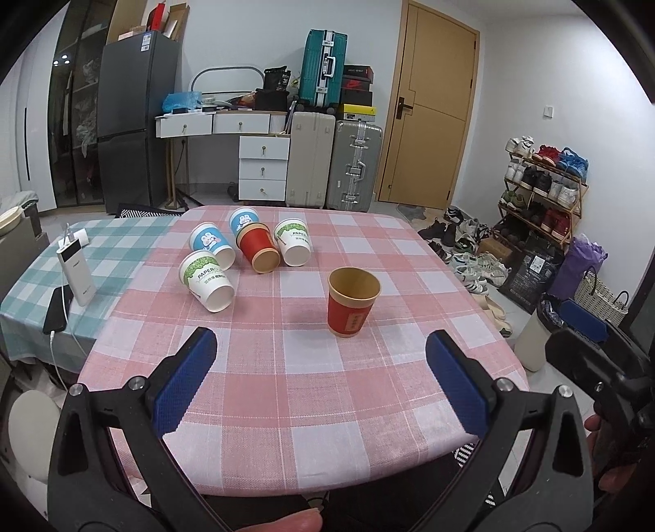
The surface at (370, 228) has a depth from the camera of 2.3 ft.
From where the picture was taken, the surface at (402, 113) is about 6.8 ft away.
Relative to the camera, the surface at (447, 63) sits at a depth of 5.9 ft.
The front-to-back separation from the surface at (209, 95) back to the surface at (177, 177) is 1.0 ft.
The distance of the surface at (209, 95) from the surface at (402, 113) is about 5.8 ft.
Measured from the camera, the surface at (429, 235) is 6.3 ft away.
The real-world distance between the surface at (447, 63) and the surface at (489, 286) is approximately 7.5 ft.
